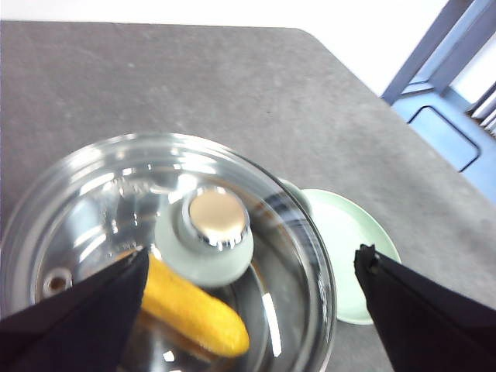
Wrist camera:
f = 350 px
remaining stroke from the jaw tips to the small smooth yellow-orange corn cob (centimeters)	9.8
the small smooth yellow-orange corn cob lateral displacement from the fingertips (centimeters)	left: 4.4
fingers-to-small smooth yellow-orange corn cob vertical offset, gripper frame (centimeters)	down: 10.6
